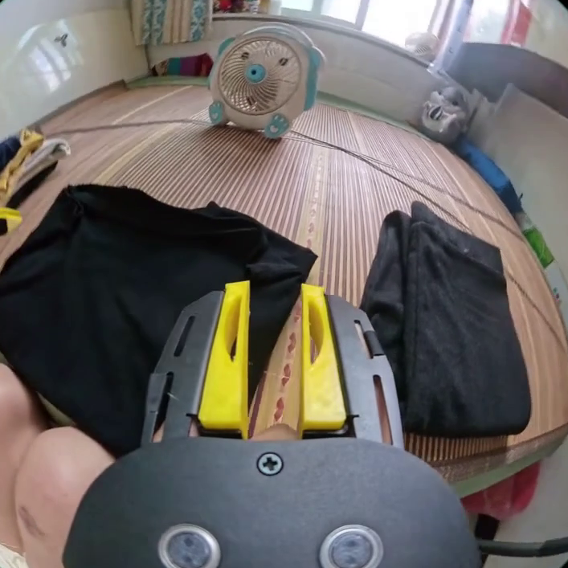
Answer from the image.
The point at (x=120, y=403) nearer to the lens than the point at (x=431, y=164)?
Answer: yes
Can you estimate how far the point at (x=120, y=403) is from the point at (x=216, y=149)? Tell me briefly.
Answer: I'd say 558 mm.
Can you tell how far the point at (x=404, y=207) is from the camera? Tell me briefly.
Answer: 470 mm.
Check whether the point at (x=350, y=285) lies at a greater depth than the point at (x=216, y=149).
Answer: no
